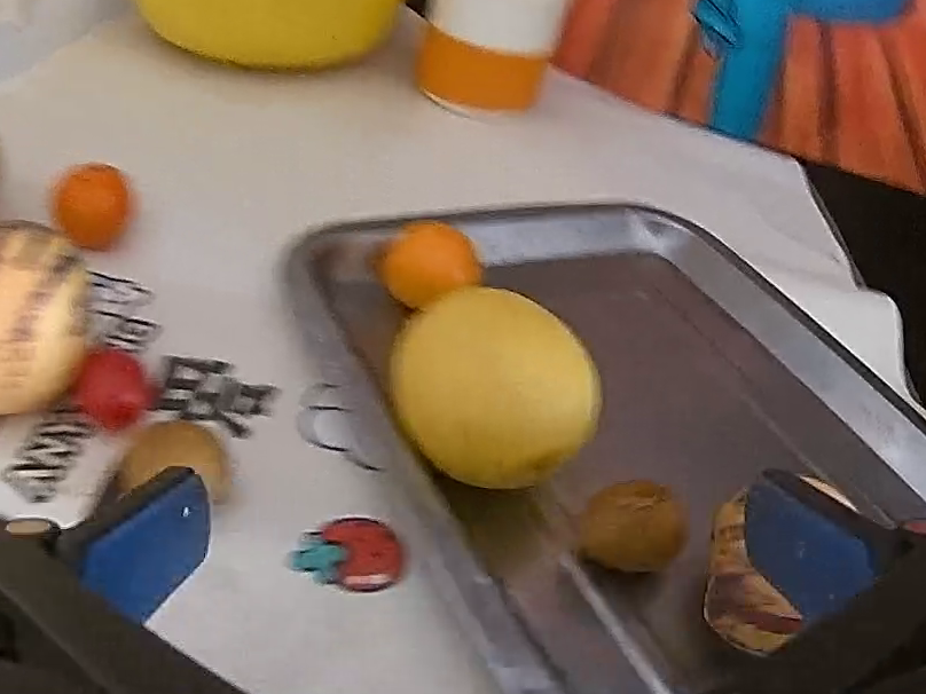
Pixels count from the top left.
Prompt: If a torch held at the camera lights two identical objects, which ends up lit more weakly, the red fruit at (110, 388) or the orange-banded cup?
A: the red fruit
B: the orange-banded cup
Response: B

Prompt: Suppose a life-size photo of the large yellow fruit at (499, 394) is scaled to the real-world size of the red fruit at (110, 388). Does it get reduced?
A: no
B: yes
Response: B

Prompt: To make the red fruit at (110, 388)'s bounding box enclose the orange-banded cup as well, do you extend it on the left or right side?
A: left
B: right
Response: B

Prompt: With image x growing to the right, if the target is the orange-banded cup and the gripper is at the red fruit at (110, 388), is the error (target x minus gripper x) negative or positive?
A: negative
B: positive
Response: B

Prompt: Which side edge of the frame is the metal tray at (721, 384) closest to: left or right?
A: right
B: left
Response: A

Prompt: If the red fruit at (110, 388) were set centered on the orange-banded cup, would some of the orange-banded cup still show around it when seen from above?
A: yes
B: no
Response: A

